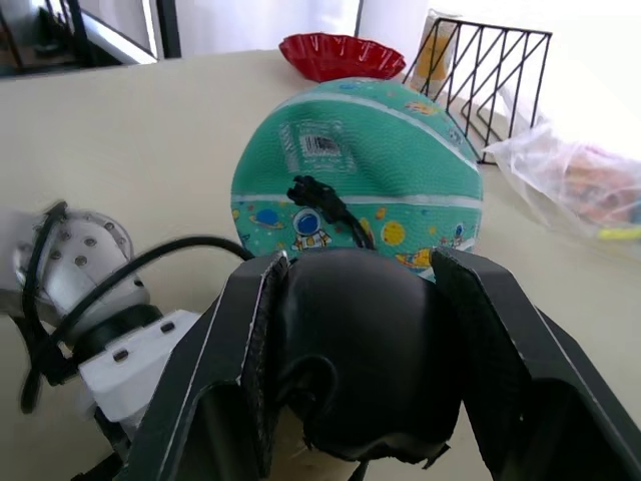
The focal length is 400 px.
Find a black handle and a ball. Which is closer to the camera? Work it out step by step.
Black handle: pixel (350, 351), depth ~ 6.6 cm
Ball: pixel (391, 150), depth ~ 21.1 cm
Comparison: 6.6 < 21.1
Answer: black handle
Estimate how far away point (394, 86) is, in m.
0.239
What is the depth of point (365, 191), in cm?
23.1
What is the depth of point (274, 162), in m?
0.263
